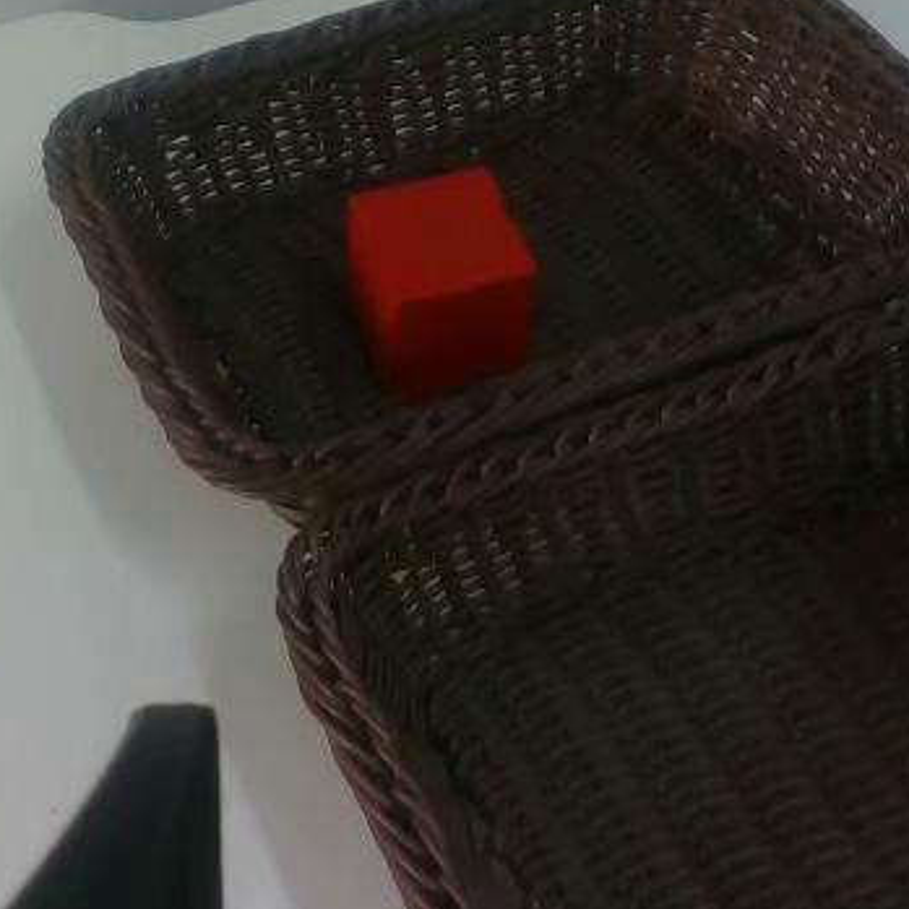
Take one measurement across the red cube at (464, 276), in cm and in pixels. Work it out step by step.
Physical size ~ 5.9 cm
Edges: (356, 303), (533, 259)
Apparent size = sqrt((533 - 356)**2 + (303 - 259)**2) = 182 px
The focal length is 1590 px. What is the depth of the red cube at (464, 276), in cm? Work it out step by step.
Depth = focal length * physical size / apparent size = 1590 * 5.9 / 182 = 51.5 cm
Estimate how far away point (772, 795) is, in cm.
45.1
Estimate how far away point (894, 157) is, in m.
0.555
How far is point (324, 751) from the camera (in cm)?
47.7
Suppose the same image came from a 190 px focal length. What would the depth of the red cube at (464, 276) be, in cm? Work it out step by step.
Depth = focal length * physical size / apparent size = 190 * 5.9 / 182 = 6.2 cm
